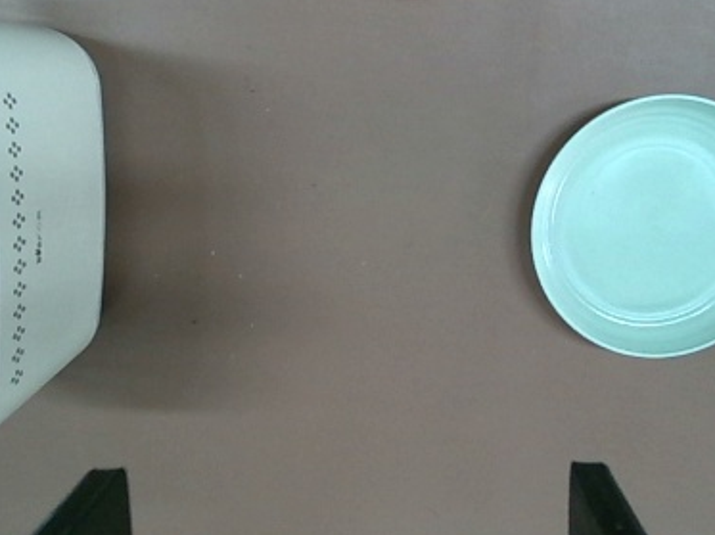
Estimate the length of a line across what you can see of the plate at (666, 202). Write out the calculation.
Real span ~ 19.7 cm
Opposite edges: (664, 96), (664, 355)
Span in the image = 355 - 96 = 259 px
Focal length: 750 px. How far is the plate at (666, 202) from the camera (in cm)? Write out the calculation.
Depth = focal length * real span / span in the image = 750 * 19.7 / 259 = 57.0 cm
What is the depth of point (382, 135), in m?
0.554
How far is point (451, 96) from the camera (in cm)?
55.1
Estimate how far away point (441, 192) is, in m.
0.562
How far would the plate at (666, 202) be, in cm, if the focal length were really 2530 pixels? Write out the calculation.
Depth = focal length * real span / span in the image = 2530 * 19.7 / 259 = 192.4 cm
